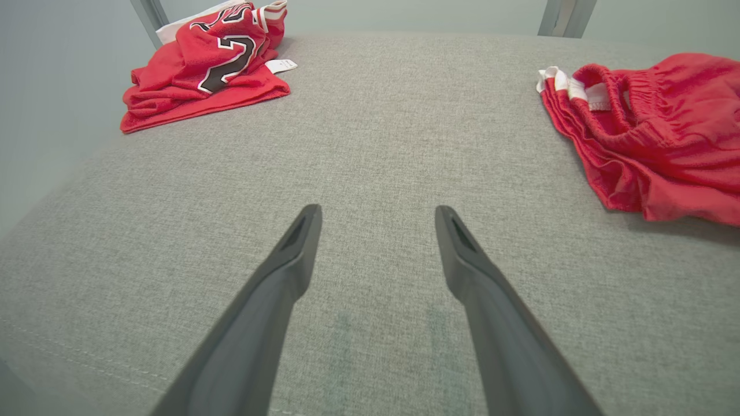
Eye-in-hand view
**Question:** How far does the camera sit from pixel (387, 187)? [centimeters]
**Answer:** 19.2 cm

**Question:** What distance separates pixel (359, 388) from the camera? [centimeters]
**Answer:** 13.3 cm

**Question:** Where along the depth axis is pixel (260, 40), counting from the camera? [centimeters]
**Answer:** 31.5 cm

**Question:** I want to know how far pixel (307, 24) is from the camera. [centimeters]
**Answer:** 69.4 cm

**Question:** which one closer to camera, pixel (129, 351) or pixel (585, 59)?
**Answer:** pixel (129, 351)

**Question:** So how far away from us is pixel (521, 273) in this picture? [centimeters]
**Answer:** 15.2 cm

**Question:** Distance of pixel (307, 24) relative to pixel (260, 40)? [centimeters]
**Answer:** 45.8 cm

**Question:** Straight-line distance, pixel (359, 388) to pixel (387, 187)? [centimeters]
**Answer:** 11.6 cm

